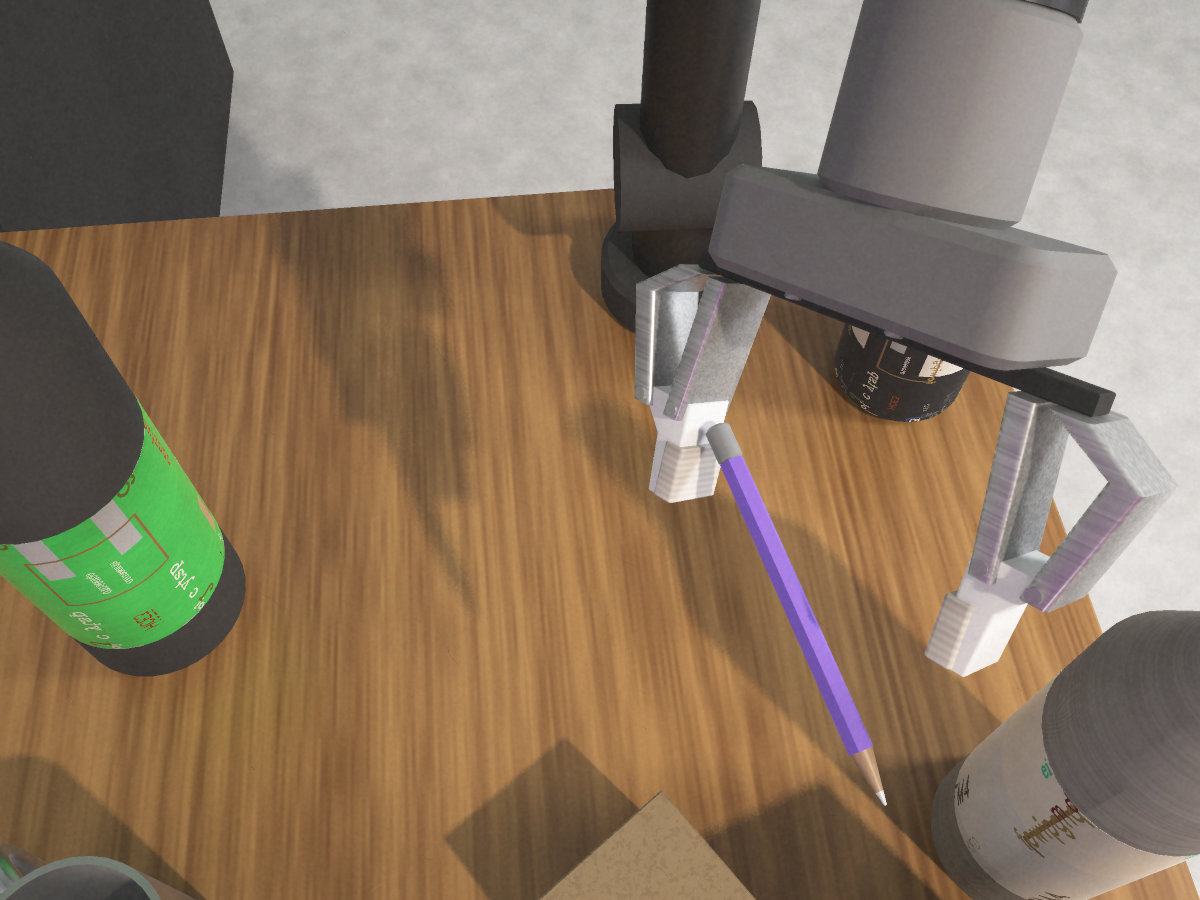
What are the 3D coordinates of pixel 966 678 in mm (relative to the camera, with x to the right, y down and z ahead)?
(190, 118, 560)

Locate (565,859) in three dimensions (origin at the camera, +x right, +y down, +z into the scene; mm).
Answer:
(-16, 194, 512)

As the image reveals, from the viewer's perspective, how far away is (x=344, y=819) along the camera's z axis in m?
0.521

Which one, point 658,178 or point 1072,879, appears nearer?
point 1072,879

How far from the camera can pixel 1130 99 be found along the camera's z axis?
1837 millimetres

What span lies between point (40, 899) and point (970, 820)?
38.2 cm

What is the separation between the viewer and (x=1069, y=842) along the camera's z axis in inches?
15.70

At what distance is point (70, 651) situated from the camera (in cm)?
56.3

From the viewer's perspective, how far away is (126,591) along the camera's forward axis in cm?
47.9

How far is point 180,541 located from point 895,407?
390mm

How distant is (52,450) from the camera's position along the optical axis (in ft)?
1.287

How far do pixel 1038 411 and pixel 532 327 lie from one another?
0.440m

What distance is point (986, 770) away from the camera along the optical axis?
17.71 inches

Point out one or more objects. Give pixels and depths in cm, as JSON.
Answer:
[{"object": "pencil", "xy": [795, 604], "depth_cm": 33.3}]

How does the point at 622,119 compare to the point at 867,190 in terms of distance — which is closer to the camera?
the point at 867,190

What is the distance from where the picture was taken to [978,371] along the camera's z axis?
281 mm

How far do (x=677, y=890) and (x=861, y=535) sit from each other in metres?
0.236

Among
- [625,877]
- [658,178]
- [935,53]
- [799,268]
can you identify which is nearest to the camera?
[935,53]
